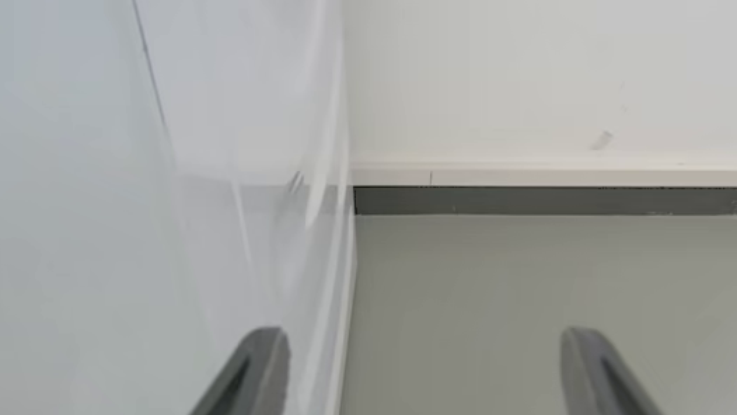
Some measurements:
The dark skirting @ (612,198) and pixel (596,408) sit about 0.858 metres from each other.
Pixel (524,82) sits 0.830 metres from the camera.
A string stretched from pixel (359,355) to pixel (136,181) would measure 0.535 metres.
The depth of pixel (516,146) minus the depth of pixel (596,408) comes out to 0.785 metres.
Seen from the camera, pixel (359,355) lies at a depth of 0.723 metres.
Measured from the camera, the farther of pixel (222,412) and the dark skirting @ (612,198) is the dark skirting @ (612,198).
Seen from the camera, of pixel (357,77) and pixel (136,181) the further one is pixel (357,77).
